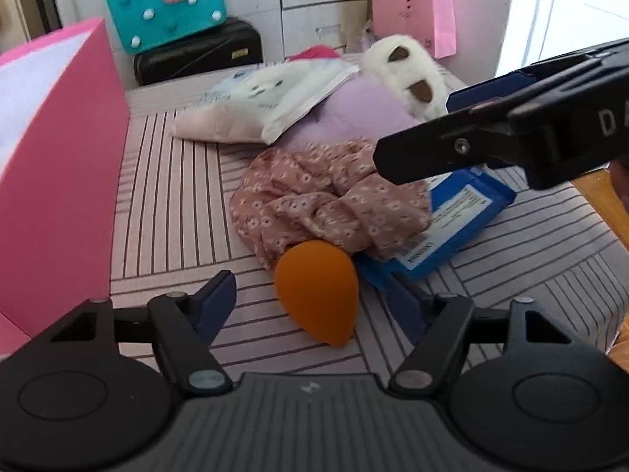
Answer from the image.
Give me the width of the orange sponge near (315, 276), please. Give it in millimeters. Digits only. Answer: 40
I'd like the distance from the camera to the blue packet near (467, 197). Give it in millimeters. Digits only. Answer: 220
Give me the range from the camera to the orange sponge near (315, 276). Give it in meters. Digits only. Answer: 0.157
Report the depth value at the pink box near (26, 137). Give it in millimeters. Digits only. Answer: 117
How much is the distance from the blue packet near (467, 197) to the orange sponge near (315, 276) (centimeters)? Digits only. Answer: 12.6
